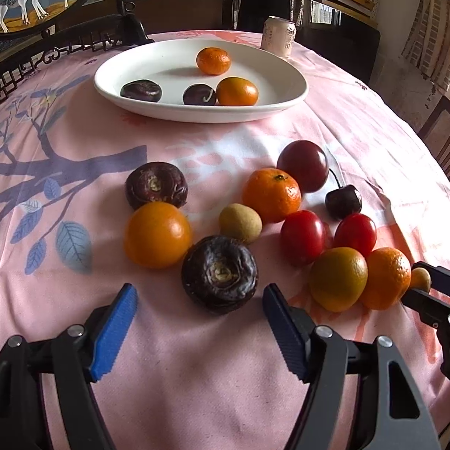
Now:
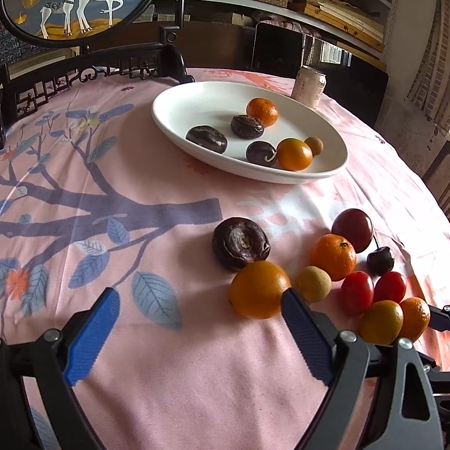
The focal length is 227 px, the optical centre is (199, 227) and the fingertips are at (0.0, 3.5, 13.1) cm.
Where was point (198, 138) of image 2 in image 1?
[128, 91]
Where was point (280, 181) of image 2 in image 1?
[217, 120]
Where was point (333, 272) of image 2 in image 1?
[268, 211]
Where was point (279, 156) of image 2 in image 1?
[218, 96]
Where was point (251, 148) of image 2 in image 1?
[187, 93]
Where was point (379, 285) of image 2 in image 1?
[340, 230]
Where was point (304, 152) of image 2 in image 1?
[247, 90]
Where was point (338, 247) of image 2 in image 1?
[270, 180]
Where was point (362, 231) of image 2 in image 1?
[313, 166]
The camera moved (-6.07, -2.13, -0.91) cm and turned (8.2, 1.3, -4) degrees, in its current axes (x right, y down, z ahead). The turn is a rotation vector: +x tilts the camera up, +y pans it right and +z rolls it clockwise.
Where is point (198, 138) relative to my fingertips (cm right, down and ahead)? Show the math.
Match in image 1: (128, 91)
Lens distortion: too large to triangulate
Estimated depth ≈ 20.4 cm
Right of the camera ≈ -0.1 cm
Down from the camera ≈ -8.5 cm
Offset = (right, down, depth) - fingertips = (-0.1, -8.5, 20.4) - (0.0, 3.5, 13.1) = (-0.1, -12.0, 7.3) cm
Between the fingers? no
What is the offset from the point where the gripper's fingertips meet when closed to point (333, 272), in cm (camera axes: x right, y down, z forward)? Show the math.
Match in image 1: (268, 211)
Lens distortion: too large to triangulate
Estimated depth ≈ 14.2 cm
Right of the camera ≈ 9.8 cm
Down from the camera ≈ 3.3 cm
Offset = (right, down, depth) - fingertips = (9.8, 3.3, 14.2) - (0.0, 3.5, 13.1) = (9.8, -0.2, 1.1) cm
Between the fingers? no
